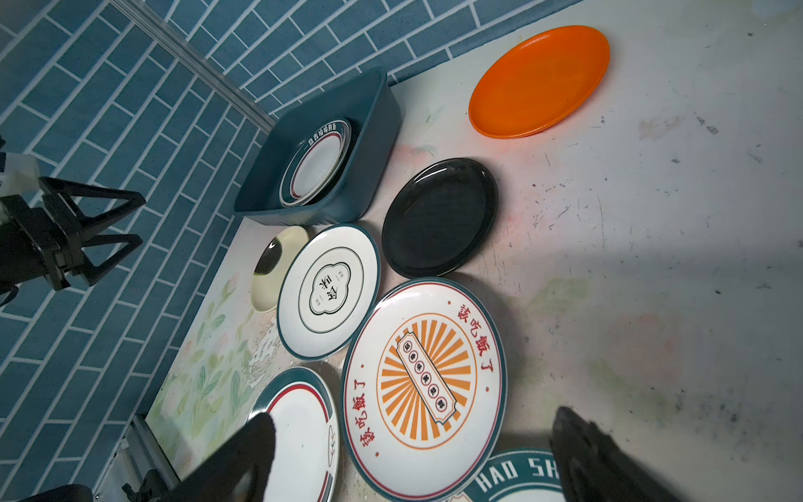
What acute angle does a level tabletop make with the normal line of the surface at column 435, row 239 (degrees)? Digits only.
84
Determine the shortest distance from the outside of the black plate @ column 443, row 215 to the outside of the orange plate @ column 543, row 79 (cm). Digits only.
3.5
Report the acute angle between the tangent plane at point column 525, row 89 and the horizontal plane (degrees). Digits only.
4
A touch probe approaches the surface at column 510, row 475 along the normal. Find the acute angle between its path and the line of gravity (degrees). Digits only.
17
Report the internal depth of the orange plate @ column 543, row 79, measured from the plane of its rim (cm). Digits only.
1.4
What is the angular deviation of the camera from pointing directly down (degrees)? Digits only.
46
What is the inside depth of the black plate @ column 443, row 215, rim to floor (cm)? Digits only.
1.4
